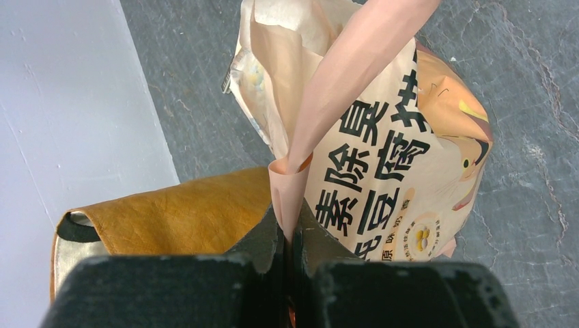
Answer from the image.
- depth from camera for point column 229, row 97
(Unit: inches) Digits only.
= 18.6
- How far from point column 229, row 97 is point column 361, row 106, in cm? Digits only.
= 36.2
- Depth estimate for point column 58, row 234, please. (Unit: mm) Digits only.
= 207
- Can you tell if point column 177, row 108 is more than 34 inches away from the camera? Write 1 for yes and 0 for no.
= 0
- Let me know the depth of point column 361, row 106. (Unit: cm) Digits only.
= 14.8
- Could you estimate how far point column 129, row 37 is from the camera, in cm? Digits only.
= 61.7
